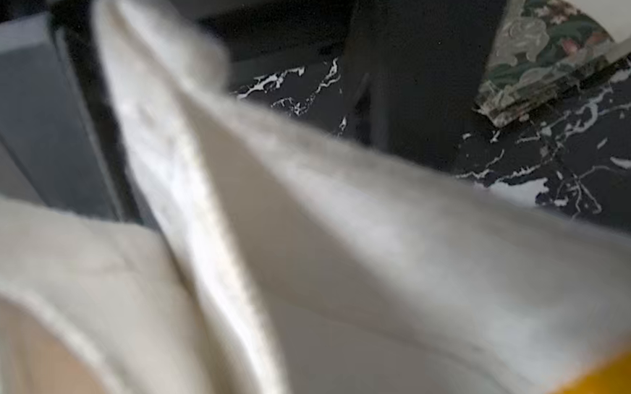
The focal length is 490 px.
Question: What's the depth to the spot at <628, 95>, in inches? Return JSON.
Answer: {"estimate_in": 17.7}

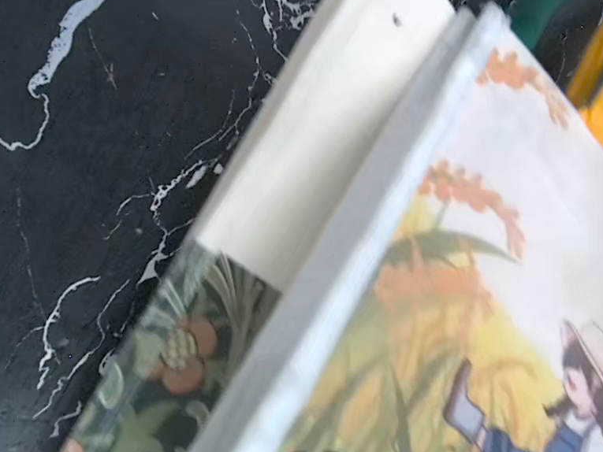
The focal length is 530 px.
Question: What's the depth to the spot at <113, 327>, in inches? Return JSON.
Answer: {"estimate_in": 7.9}

